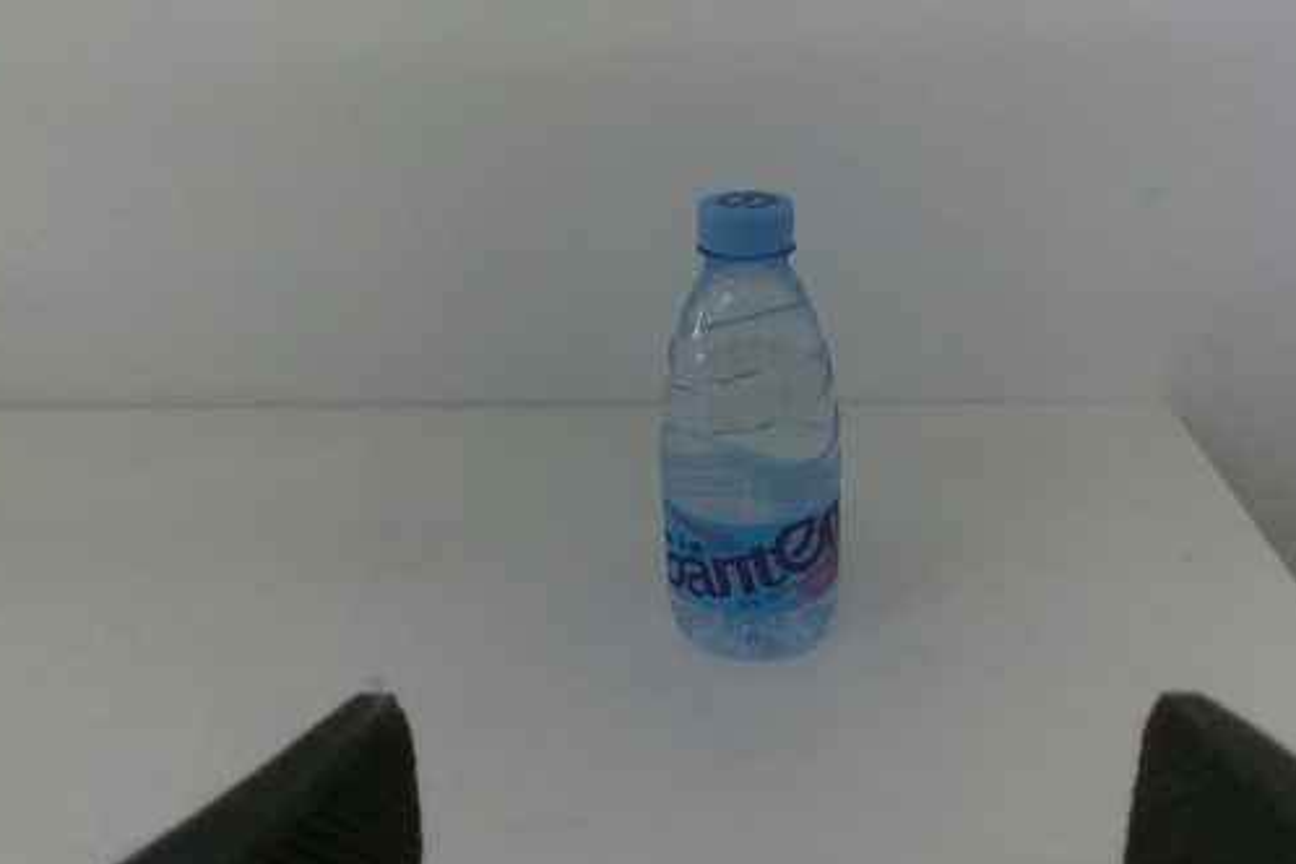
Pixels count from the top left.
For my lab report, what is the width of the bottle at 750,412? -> Approximately 6.2 centimeters.
